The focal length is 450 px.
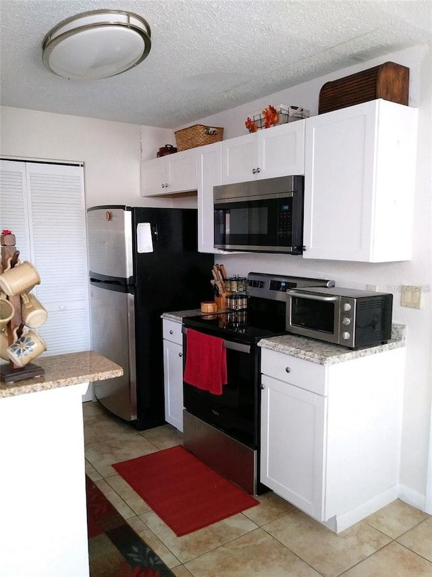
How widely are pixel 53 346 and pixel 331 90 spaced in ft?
9.44

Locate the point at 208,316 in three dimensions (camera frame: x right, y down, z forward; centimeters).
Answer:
(-5, 19, 301)

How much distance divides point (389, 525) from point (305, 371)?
0.93 meters

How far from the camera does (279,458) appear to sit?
238 centimetres

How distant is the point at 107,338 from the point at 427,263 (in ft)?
7.86

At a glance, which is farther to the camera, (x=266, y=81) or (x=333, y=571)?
(x=266, y=81)

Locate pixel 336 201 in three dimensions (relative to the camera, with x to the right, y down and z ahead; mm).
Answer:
(627, -455, 2316)

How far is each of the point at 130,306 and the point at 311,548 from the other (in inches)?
76.2

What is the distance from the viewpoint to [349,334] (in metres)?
2.16

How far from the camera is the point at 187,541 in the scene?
2182 millimetres

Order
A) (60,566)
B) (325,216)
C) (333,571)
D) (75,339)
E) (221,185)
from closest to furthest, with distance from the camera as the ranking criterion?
(60,566) < (333,571) < (325,216) < (221,185) < (75,339)

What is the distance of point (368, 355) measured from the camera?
7.37 ft

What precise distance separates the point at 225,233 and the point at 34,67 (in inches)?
59.6

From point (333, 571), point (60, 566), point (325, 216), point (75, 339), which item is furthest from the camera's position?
point (75, 339)

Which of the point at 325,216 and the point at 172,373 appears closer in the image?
the point at 325,216

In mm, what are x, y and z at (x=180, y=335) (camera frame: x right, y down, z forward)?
(-249, 329, 3125)

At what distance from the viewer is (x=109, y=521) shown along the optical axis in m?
2.32

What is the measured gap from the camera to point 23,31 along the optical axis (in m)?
2.07

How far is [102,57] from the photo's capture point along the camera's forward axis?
2.14 meters

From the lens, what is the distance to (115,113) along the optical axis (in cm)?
354

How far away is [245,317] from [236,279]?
0.42 m

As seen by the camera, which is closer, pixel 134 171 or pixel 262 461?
pixel 262 461

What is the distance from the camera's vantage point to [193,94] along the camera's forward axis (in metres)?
3.05
